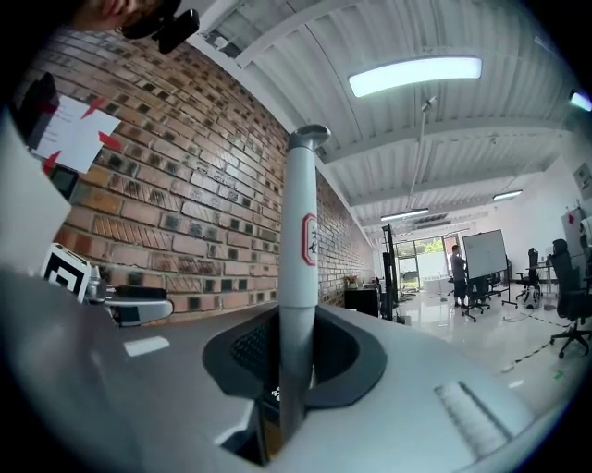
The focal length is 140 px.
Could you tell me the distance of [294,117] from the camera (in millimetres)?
1267

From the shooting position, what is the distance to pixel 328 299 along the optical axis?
48.09 inches

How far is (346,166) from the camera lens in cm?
207.0

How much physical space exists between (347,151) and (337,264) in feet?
4.793

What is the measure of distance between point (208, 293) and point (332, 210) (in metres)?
1.607

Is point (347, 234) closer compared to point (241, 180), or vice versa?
point (241, 180)

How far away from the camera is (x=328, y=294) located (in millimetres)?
1243

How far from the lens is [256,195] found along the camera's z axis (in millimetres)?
679

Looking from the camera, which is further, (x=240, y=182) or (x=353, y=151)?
(x=353, y=151)

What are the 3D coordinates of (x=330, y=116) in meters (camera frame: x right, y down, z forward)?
(0.376, -1.337, 1.278)

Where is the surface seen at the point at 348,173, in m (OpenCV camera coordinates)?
(0.879, -1.067, 2.220)

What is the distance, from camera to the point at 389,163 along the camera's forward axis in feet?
6.175

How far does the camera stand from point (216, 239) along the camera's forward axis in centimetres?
47.3

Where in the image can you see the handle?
(298,241)

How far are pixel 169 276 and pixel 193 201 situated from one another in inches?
10.16

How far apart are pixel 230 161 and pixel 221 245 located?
1.272ft

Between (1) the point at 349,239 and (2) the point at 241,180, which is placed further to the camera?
(1) the point at 349,239

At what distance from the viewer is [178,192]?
1.206 ft
